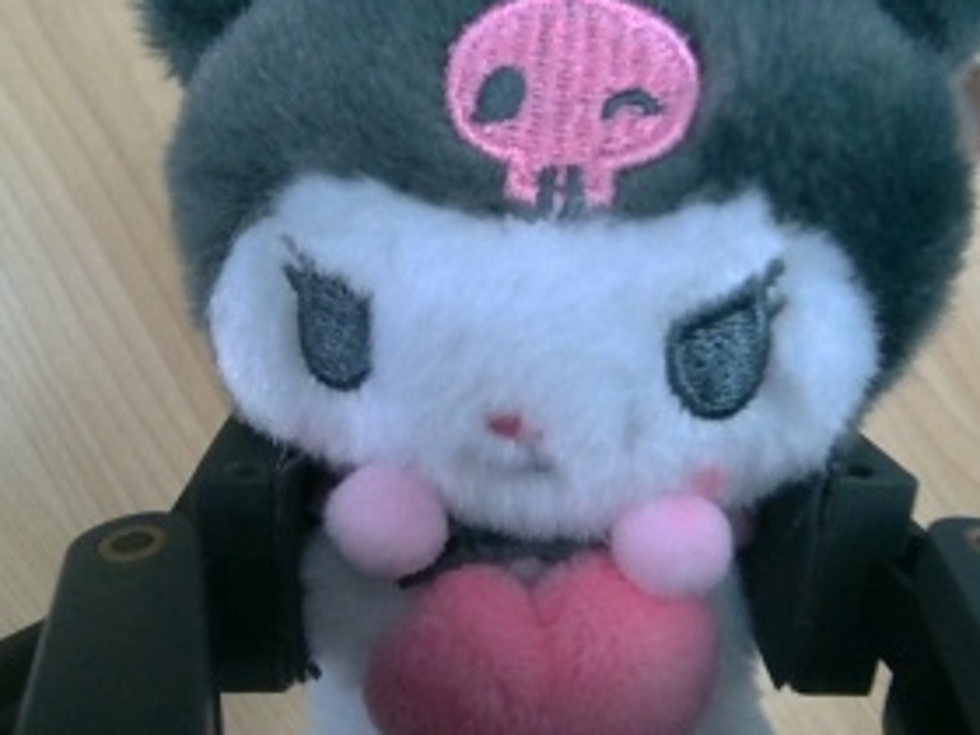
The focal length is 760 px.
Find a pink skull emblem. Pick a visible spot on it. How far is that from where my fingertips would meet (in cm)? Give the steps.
Where the fingertips would meet: pixel (506, 404), depth ≈ 11.2 cm
Pink skull emblem: pixel (575, 71), depth ≈ 6.2 cm
Ahead = object depth - fingertip depth = 6.2 - 11.2 = -5.0 cm
Right of the fingertips ≈ 0.2 cm
Down from the fingertips ≈ -3.0 cm
Total distance = √(ahead² + right² + down²) = √((-5.0)² + 0.2² + (-3.0)²) = 5.8 cm
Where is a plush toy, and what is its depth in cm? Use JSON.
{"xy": [568, 169], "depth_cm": 6.3}
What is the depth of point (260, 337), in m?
0.072
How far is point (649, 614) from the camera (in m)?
0.070
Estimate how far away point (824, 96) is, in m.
0.062
